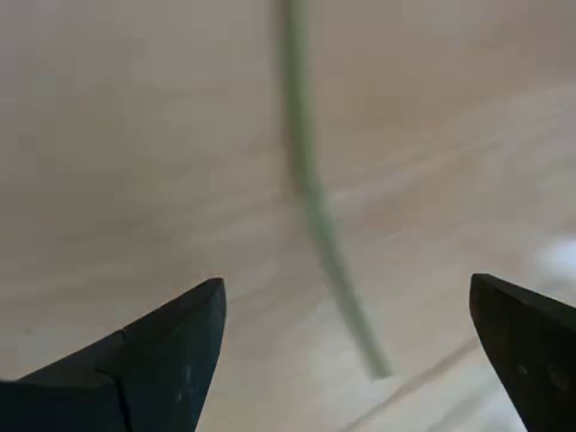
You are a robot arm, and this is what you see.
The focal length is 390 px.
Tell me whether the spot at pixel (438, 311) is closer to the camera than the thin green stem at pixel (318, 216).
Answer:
Nope
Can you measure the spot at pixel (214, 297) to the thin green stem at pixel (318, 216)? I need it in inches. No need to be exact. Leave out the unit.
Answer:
2
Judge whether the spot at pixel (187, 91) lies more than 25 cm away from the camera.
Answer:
Nope
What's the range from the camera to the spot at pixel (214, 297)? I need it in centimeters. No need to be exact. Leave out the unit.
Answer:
10
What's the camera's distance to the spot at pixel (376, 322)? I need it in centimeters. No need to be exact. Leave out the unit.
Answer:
18
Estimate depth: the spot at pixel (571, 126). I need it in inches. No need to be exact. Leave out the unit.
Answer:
9
